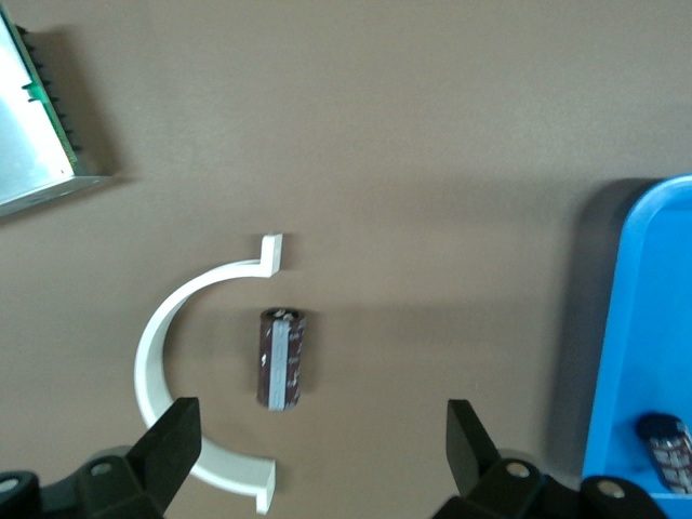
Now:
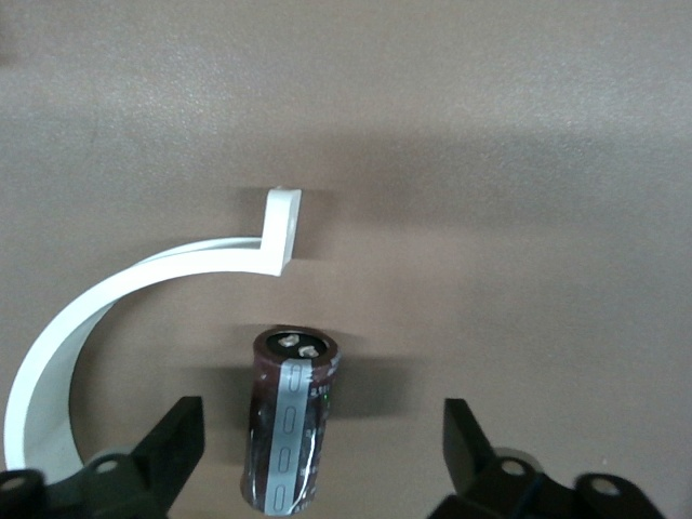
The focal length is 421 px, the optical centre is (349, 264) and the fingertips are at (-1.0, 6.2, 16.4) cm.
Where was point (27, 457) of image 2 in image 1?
[146, 372]
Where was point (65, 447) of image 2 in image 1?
[159, 372]
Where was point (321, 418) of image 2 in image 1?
[297, 352]
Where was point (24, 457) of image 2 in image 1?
[145, 372]
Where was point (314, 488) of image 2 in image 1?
[296, 395]
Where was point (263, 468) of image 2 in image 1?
[266, 382]
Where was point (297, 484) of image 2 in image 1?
[286, 391]
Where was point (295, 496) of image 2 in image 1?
[285, 398]
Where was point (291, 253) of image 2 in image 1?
[278, 267]
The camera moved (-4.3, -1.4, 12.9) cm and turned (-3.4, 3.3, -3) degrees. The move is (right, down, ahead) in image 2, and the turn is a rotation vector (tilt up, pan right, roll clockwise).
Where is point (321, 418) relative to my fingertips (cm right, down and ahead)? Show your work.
Same point in image 1: (297, 352)
Lens distortion: small
With the camera's turn undone = (297, 352) rotated by (3.4, -3.3, 3) degrees = (269, 323)
Parallax in y = 323 - 418 = -95 px
Pixels from centre = 323 - 264 = 59 px
Depth = (focal length * move down - pixels from centre * move ahead) / parallax = (421 * (-1.4) - 59 * 12.9) / (-95) = (-589.4 - 761.1) / (-95) = -1350.5 / (-95) = 14.2 cm
Right of the camera = (x - centre x) * depth / focal length = (321 - 349) * 14.2 / 421 = -0.9 cm
Down from the camera = (y - centre y) * depth / focal length = (418 - 264) * 14.2 / 421 = 5.2 cm
From the fingertips = (right, down, depth) - fingertips = (-0.9, 5.2, 14.2) - (-1.0, 6.2, 16.4) = (0.1, -1.0, -2.2) cm
Between the fingers? maybe
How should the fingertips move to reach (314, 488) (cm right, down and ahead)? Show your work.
Same point in image 1: (296, 395)
Lens distortion: small
With the camera's turn undone = (296, 395) rotated by (3.4, -3.3, 3) degrees = (266, 366)
Parallax in y = 366 - 488 = -122 px
Pixels from centre = 366 - 264 = 102 px
Depth = (focal length * move down - pixels from centre * move ahead) / parallax = (421 * (-1.4) - 102 * 12.9) / (-122) = (-589.4 - 1315.8) / (-122) = -1905.2 / (-122) = 15.6 cm
Right of the camera = (x - centre x) * depth / focal length = (314 - 349) * 15.6 / 421 = -1.3 cm
Down from the camera = (y - centre y) * depth / focal length = (488 - 264) * 15.6 / 421 = 8.3 cm
From the fingertips = (right, down, depth) - fingertips = (-1.3, 8.3, 15.6) - (-1.0, 6.2, 16.4) = (-0.3, 2.1, -0.8) cm
Between the fingers? no
